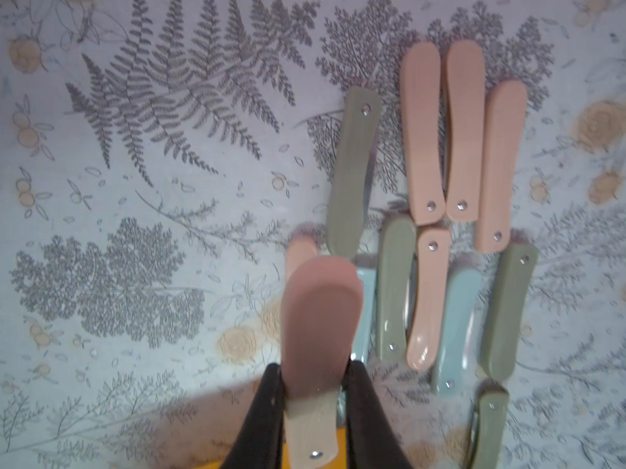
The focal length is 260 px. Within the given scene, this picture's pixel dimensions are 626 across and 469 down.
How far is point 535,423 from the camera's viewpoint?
0.690ft

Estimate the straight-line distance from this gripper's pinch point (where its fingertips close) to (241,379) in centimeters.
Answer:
12.4

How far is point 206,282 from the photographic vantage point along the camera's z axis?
179 mm

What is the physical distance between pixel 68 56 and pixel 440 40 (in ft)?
0.70

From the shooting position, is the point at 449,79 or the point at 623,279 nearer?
the point at 449,79

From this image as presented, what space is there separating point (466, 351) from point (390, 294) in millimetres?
70

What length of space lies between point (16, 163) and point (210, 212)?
0.387ft

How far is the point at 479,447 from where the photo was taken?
20.8 centimetres

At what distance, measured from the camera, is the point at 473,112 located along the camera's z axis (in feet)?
0.50

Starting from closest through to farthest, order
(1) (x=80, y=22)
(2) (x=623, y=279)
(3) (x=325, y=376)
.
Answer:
(3) (x=325, y=376) < (1) (x=80, y=22) < (2) (x=623, y=279)

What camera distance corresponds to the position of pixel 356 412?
72 mm

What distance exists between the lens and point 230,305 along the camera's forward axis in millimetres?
183

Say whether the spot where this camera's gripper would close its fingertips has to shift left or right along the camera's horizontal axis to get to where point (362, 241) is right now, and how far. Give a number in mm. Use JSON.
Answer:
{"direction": "right", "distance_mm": 33}

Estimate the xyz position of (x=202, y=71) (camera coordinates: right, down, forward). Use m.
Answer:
(-0.064, -0.088, 0.152)

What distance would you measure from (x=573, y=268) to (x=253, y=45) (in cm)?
25.3

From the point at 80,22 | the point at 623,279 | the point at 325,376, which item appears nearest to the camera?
the point at 325,376

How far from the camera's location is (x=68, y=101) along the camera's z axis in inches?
6.02

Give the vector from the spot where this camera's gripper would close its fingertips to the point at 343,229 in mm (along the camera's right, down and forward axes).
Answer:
(19, -54, 71)

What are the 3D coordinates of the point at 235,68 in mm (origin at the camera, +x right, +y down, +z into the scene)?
(-45, -90, 152)

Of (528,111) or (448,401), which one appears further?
(448,401)

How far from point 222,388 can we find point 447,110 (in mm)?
234

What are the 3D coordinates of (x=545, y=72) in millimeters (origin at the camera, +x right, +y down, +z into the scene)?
(140, -91, 158)

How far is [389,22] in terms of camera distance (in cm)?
15.1

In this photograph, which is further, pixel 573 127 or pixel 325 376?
pixel 573 127

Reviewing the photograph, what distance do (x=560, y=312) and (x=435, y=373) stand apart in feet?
0.32

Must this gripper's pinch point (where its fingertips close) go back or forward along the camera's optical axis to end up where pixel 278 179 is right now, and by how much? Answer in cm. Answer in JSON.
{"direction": "forward", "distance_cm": 7.1}

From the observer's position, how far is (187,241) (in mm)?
172
